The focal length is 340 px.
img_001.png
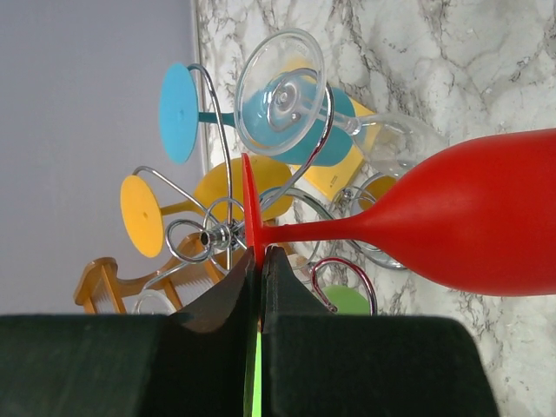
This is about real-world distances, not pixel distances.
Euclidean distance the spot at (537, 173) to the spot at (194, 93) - 20.9cm
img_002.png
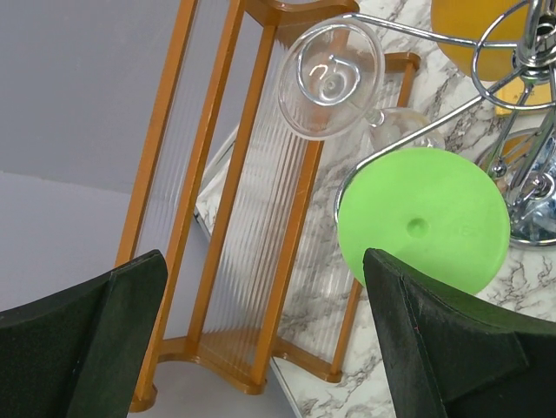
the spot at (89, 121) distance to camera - 56.0cm
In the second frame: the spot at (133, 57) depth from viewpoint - 51.9cm
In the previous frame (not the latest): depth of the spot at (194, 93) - 24.3cm
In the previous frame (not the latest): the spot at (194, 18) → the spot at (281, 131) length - 76.7cm
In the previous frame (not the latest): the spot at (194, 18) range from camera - 80.4cm
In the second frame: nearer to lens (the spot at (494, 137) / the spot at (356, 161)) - the spot at (494, 137)
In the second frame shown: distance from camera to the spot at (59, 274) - 48.5cm
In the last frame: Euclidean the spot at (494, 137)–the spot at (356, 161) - 19.3cm
